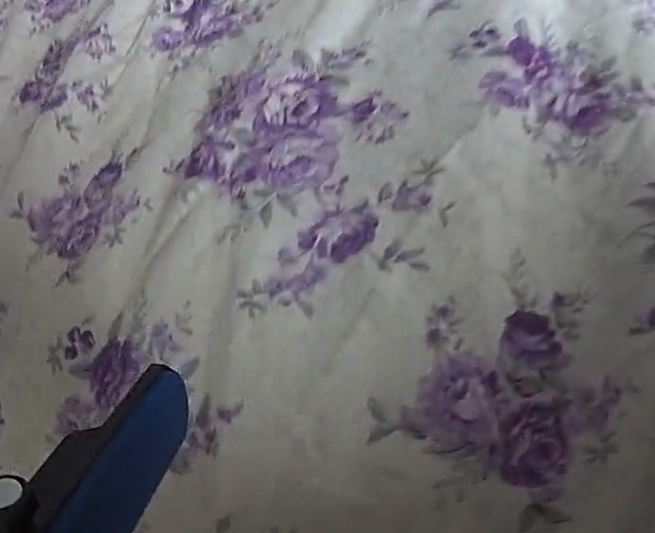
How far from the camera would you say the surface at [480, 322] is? It's 13.4 cm away.
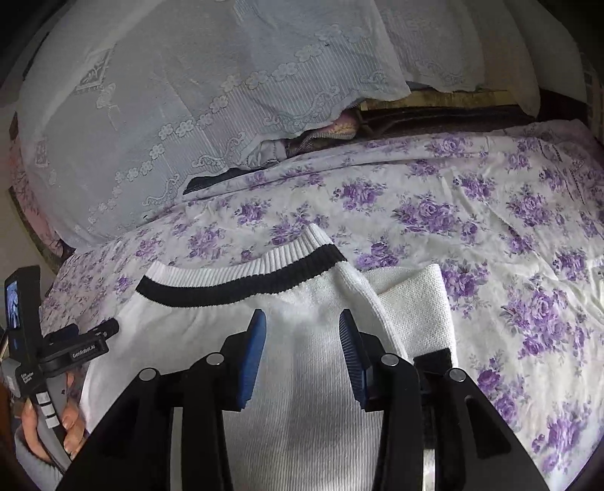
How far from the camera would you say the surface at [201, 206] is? It's 41.3 cm away.
